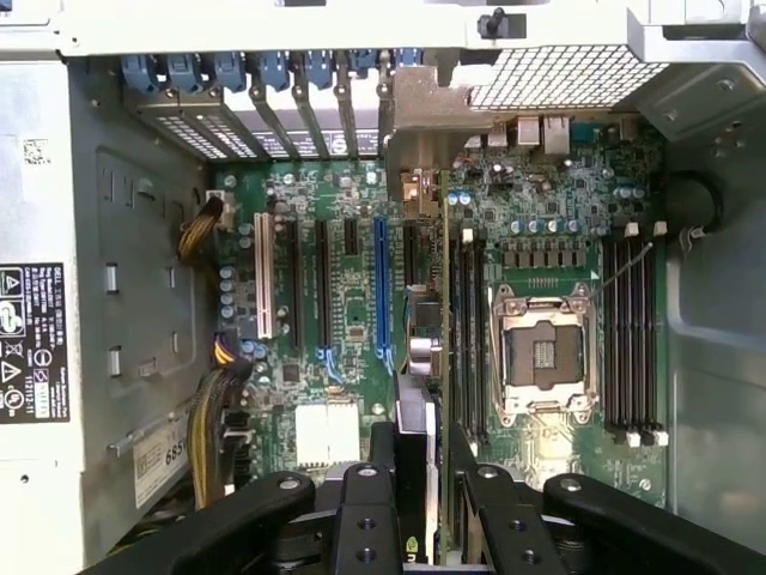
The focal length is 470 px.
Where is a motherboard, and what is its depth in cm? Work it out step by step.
Position in the image: (548, 240)
Edge pixels: (219, 324), (664, 313)
Size in the image = √((664 - 219)² + (324 - 313)²) = 445 px
Real size ≈ 32.0 cm
Distance = focal length × real size / size in the image = 470 × 32.0 / 445 = 33.8 cm
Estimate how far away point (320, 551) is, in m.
0.101
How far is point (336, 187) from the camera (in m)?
0.333
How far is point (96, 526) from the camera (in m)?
0.204
